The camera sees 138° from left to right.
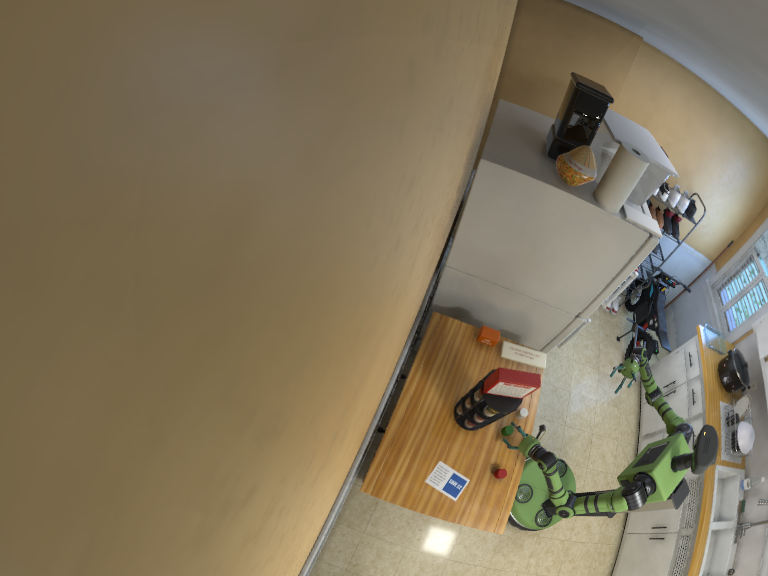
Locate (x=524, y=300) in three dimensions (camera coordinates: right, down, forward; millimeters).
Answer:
(706, 63, 1498)

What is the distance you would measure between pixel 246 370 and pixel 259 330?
0.017 m

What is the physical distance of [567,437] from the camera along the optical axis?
6.759ft

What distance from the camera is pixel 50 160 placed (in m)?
0.026

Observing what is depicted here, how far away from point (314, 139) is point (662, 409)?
5.744ft

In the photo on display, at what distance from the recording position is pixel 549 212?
3.521 feet

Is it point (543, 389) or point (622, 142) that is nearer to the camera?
point (622, 142)

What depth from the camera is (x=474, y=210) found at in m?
1.220

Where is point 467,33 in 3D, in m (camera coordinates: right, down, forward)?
(0.095, -0.289, 0.274)

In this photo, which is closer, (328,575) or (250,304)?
(250,304)

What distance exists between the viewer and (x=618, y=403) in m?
2.214

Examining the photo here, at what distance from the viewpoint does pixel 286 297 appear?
0.129 meters

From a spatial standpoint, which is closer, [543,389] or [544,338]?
[544,338]

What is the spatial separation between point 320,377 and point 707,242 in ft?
12.384

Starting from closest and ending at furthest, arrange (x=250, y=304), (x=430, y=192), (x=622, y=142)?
(x=250, y=304)
(x=430, y=192)
(x=622, y=142)

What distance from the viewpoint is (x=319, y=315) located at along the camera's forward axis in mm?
178

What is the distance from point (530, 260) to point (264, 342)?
4.475ft

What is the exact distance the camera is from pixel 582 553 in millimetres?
1493

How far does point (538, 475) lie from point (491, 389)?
1.360m

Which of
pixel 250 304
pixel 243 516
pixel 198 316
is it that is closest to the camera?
pixel 198 316

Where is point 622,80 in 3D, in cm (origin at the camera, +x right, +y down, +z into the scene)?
(147.0, -127.8, 127.9)

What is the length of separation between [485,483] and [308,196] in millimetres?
1410

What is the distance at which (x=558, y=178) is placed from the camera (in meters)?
1.024
